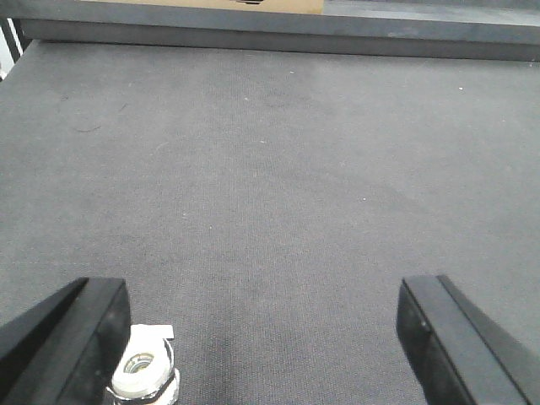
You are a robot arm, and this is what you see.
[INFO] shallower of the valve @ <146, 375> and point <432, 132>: The valve @ <146, 375>
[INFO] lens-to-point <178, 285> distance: 43.3 centimeters
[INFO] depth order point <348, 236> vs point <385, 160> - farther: Point <385, 160>
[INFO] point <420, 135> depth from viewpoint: 66.8 centimeters
